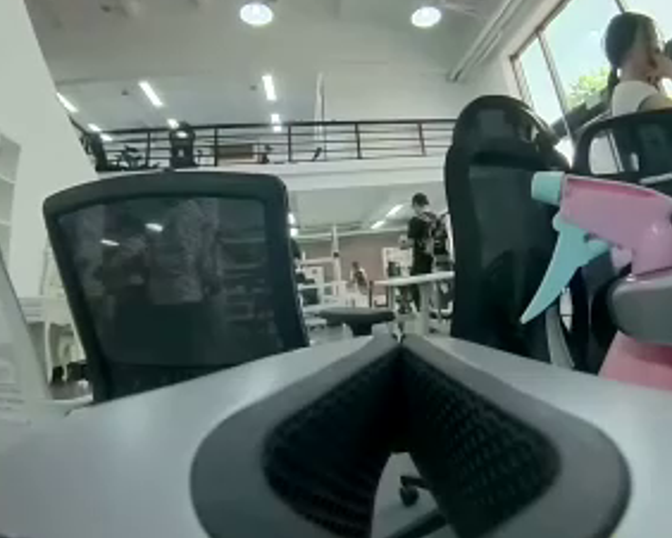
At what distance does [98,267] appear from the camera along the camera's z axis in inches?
24.33

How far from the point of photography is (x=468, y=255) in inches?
25.87

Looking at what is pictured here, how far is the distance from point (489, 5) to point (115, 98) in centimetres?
648.3

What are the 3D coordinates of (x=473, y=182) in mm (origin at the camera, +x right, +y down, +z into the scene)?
(252, -152, 617)

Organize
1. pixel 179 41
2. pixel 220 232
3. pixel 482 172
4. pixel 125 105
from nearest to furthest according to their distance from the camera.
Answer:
pixel 220 232
pixel 482 172
pixel 179 41
pixel 125 105

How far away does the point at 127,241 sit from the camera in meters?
0.589

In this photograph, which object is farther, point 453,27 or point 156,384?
point 453,27

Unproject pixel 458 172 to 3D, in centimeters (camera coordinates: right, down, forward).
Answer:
(22.3, -16.9, 61.3)

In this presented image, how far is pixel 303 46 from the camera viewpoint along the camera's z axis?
5.108 m

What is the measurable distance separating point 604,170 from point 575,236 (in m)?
0.777

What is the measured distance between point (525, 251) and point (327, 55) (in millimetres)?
5637

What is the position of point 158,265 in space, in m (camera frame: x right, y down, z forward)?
(-0.299, 0.005, 0.603)

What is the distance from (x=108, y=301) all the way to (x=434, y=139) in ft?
19.115

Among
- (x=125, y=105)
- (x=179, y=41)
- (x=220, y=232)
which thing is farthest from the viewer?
(x=125, y=105)

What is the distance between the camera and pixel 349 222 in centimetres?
606.6

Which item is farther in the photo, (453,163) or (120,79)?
(120,79)

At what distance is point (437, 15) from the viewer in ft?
13.625

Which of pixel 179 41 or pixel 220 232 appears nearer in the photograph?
pixel 220 232

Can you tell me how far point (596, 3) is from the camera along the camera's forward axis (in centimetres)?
289.9

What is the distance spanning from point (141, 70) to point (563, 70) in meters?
6.642

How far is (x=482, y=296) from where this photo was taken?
68.0 cm

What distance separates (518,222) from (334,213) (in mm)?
5227

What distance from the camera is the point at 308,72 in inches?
206.68
